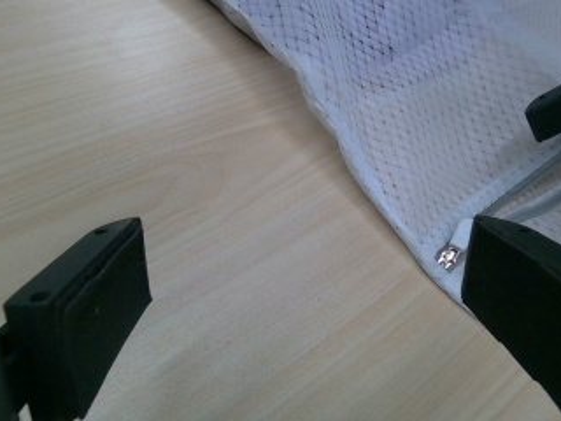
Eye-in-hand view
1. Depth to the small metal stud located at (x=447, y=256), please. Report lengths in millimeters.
The small metal stud located at (x=447, y=256) sits about 198 mm away.
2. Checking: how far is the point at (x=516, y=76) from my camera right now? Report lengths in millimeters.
About 257 mm from the camera.
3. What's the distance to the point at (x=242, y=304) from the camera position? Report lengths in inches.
Roughly 6.6 in from the viewpoint.
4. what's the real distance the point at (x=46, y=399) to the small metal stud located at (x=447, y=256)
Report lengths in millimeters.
Roughly 185 mm in a straight line.
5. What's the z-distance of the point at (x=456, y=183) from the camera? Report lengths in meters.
Roughly 0.226 m from the viewpoint.
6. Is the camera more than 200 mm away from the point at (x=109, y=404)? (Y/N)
N
